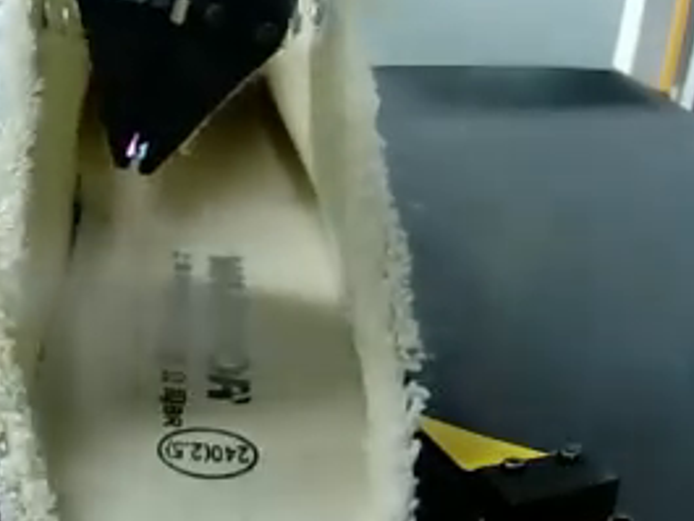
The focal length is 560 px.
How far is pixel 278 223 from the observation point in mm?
150

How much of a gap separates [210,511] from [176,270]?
0.217 feet

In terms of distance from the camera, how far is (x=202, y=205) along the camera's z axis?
0.15 m

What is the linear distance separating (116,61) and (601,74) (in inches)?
18.48

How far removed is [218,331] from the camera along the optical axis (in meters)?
0.12

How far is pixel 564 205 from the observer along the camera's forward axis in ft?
0.78

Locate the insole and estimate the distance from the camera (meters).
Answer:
(200, 320), 0.119 meters

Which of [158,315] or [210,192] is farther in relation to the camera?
[210,192]

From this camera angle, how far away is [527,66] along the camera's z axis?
42.4cm

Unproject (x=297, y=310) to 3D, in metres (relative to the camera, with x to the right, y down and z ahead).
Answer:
(-0.011, 0.012, 0.128)

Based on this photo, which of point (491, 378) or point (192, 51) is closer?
point (192, 51)

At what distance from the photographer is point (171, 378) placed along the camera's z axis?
0.343 ft

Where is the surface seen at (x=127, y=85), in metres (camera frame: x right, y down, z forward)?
(-0.044, -0.037, 0.104)

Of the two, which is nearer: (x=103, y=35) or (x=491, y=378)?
(x=103, y=35)

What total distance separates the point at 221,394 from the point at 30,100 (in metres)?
0.07

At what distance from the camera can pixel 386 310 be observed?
91 millimetres

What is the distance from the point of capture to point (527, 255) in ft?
0.67
